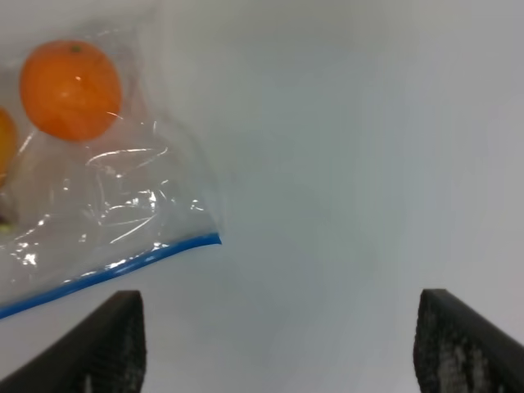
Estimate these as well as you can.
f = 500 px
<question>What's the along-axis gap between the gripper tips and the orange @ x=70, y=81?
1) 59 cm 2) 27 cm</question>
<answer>2</answer>
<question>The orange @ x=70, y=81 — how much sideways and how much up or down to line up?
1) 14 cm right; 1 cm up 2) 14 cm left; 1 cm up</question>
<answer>2</answer>
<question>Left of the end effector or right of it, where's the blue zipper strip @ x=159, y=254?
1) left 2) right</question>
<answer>1</answer>
